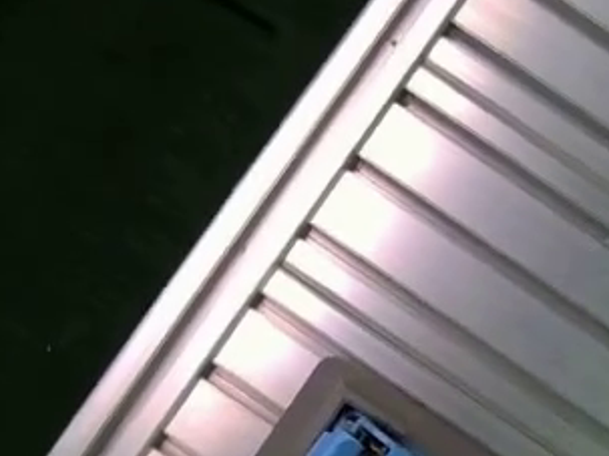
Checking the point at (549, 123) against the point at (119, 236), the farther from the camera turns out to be the point at (119, 236).
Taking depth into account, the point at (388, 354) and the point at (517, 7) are 0.176 m apart.
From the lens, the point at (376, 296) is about 0.367 m away.
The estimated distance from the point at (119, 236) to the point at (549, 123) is 0.876 m.
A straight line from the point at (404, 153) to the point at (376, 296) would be 0.068 m long.
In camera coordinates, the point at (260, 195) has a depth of 0.376 m.
